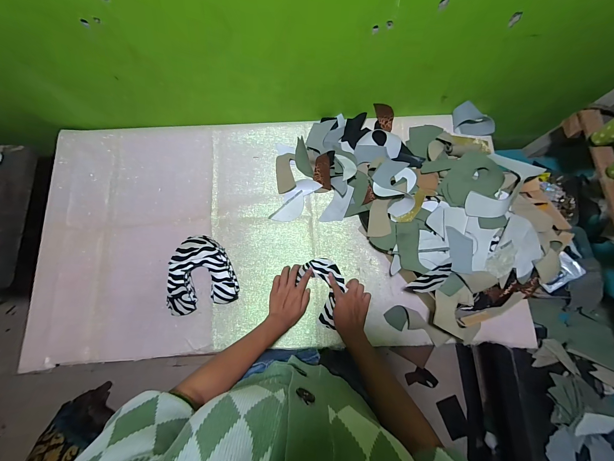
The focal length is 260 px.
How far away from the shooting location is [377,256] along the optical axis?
66.6 centimetres

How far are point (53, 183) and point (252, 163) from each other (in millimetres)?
537

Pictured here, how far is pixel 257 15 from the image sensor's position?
0.467 metres

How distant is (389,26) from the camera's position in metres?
0.482

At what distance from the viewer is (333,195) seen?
2.269ft

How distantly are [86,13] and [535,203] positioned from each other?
0.947m

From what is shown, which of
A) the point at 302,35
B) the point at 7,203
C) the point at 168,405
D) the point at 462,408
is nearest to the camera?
the point at 168,405

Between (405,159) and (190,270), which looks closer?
(190,270)

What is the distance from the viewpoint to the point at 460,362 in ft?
4.249

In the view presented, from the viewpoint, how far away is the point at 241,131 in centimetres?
73.5

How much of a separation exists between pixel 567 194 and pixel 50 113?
4.900ft

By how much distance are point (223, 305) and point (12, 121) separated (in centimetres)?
75.1

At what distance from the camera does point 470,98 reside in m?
0.681

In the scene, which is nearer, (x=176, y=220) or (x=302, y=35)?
(x=302, y=35)

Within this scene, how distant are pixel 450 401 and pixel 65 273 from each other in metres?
1.628

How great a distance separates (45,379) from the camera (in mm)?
1373

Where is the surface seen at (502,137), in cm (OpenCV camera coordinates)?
(63.4, -30.1, 83.7)

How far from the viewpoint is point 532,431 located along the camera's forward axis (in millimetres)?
679

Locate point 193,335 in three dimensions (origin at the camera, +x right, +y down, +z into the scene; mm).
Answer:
(-270, 249, 614)

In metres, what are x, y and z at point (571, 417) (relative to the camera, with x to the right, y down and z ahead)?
(0.705, 0.498, 0.687)

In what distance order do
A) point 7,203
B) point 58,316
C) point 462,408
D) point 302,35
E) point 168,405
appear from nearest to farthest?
point 168,405 < point 302,35 < point 58,316 < point 7,203 < point 462,408

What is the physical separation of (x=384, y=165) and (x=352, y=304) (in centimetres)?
36.6
